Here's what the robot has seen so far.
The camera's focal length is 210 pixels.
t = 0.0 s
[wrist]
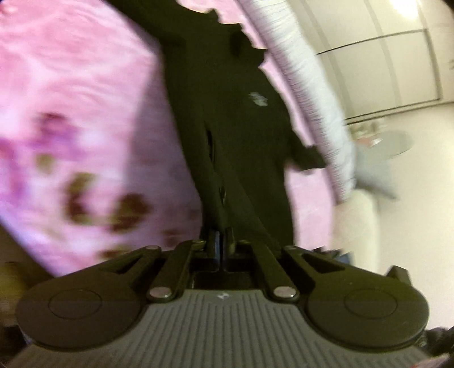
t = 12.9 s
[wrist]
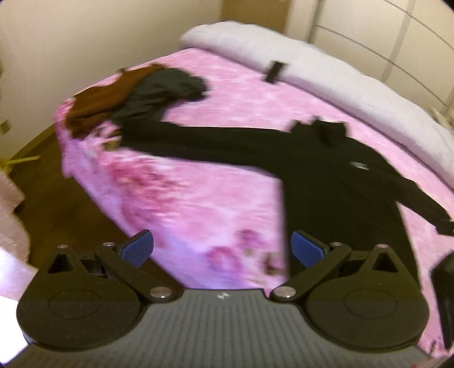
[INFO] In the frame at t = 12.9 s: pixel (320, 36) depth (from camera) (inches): 68.0
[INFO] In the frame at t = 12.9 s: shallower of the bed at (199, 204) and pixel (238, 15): bed at (199, 204)
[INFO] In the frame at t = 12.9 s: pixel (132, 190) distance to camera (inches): 19.8
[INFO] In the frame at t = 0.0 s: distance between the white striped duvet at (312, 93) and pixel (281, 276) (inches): 37.9
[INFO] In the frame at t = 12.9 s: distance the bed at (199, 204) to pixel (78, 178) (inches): 23.5
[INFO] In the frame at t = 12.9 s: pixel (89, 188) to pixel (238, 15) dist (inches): 102.1
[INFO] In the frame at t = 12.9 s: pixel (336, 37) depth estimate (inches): 63.9
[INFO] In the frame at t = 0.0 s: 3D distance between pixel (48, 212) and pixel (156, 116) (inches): 6.8
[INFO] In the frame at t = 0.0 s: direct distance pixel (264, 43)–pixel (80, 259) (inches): 35.6
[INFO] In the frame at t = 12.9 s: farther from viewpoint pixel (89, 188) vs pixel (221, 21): pixel (221, 21)
